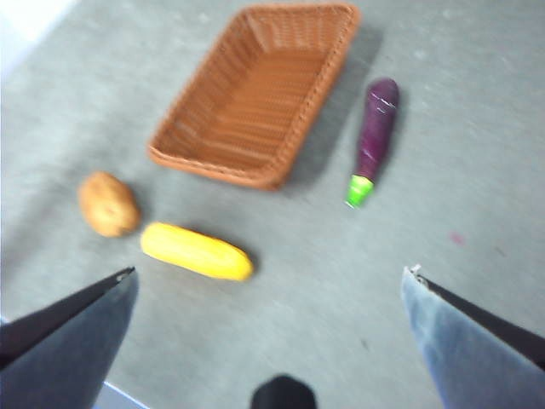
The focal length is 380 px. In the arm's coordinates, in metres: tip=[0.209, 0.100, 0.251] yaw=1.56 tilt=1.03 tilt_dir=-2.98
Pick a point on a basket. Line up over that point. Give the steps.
Basket: pixel (255, 175)
Going straight down, the gripper lands at: (355, 400)
Error right in the image: about -0.073 m
Error up in the image: about 0.200 m
Image right, in the arm's axes = (cos(yaw), sin(yaw)) = (cos(1.56), sin(1.56)) = (0.011, 1.000)
Image up, in the arm's axes = (-sin(yaw), cos(yaw)) = (-1.000, 0.011)
Move = error right * image right + error up * image up = -0.073 * (0.011, 1.000) + 0.200 * (-1.000, 0.011) = (-0.201, -0.071) m
New position = tip + move = (0.209, 0.100) + (-0.201, -0.071) = (0.008, 0.029) m
Length of the move = sqrt((-0.201)^2 + (-0.071)^2) = 0.213 m
Already lined up (within 0.02 m)? 0.213 >= 0.02, so no
